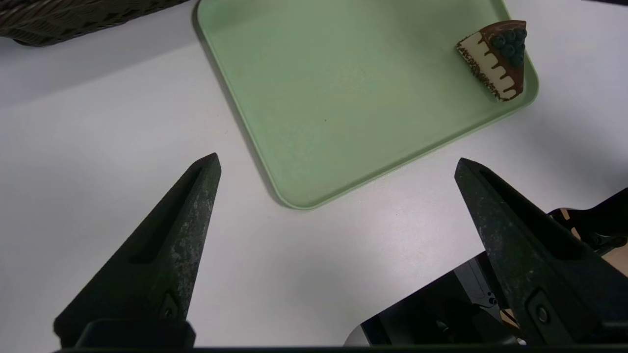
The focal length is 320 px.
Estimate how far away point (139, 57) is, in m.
0.342
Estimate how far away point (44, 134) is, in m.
0.319
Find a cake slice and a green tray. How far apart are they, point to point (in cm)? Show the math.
Cake slice: at (491, 49), depth ≈ 37.0 cm
Green tray: at (358, 93), depth ≈ 38.2 cm
Gap across the image ≈ 16.4 cm
Depth gap = 38.2 − 37.0 = 1.2 cm
Distance = √(gap across the image² + depth gap²) = √(16.4² + 1.2²) = 16.4 cm
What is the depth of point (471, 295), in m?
0.489
